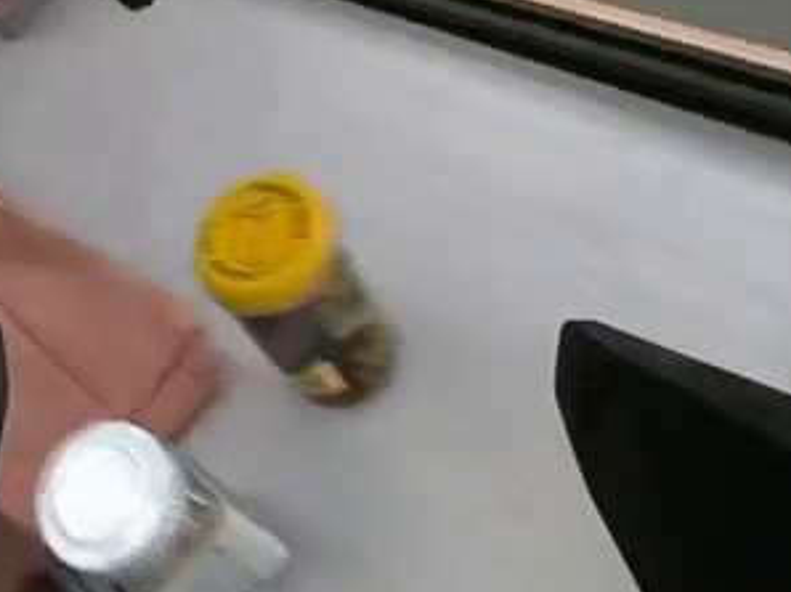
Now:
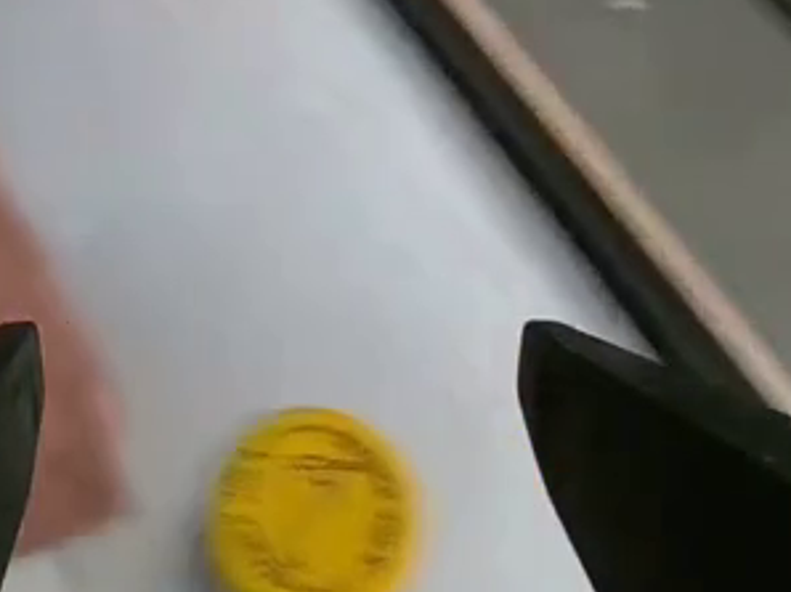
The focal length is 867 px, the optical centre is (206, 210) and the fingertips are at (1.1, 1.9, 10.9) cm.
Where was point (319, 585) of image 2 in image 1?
[273, 266]
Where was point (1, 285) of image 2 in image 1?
[90, 293]
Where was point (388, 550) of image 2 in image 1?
[308, 226]
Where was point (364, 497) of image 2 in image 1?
[283, 208]
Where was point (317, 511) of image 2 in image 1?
[257, 231]
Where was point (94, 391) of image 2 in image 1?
[177, 314]
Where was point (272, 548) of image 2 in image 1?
[235, 263]
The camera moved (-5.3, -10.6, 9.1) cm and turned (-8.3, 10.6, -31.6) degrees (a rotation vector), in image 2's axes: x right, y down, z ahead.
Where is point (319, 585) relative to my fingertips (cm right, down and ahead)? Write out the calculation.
Same point in image 1: (273, 266)
Lens distortion: small
With the camera's turn undone = (273, 266) rotated by (8.3, -10.6, 31.6) degrees = (114, 130)
Parallax in y = 130 - 585 = -455 px
Pixels from centre = 130 - 210 = -80 px
Depth = (focal length · move down - pixels from centre · move ahead) / parallax = (867 · (-10.6) - (-80) · 9.1) / (-455) = (-9190.2 - (-728)) / (-455) = -8462.2 / (-455) = 18.6 cm
Right of the camera = (x - centre x) · depth / focal length = (319 - 206) · 18.6 / 867 = 2.4 cm
Down from the camera = (y - centre y) · depth / focal length = (585 - 210) · 18.6 / 867 = 8.0 cm
From the fingertips = (right, down, depth) - fingertips = (2.4, 8.0, 18.6) - (1.1, 1.9, 10.9) = (1.3, 6.1, 7.7) cm
If I closed now, would that point be between the fingertips? no
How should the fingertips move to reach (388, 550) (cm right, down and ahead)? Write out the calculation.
Same point in image 1: (308, 226)
Lens distortion: small
With the camera's turn undone = (308, 226) rotated by (8.3, -10.6, 31.6) degrees = (165, 114)
Parallax in y = 114 - 550 = -436 px
Pixels from centre = 114 - 210 = -96 px
Depth = (focal length · move down - pixels from centre · move ahead) / parallax = (867 · (-10.6) - (-96) · 9.1) / (-436) = (-9190.2 - (-873.6)) / (-436) = -8316.6 / (-436) = 19.1 cm
Right of the camera = (x - centre x) · depth / focal length = (388 - 206) · 19.1 / 867 = 4.0 cm
Down from the camera = (y - centre y) · depth / focal length = (550 - 210) · 19.1 / 867 = 7.5 cm
From the fingertips = (right, down, depth) - fingertips = (4.0, 7.5, 19.1) - (1.1, 1.9, 10.9) = (2.9, 5.6, 8.2) cm
If I closed now, would that point be between the fingertips? no
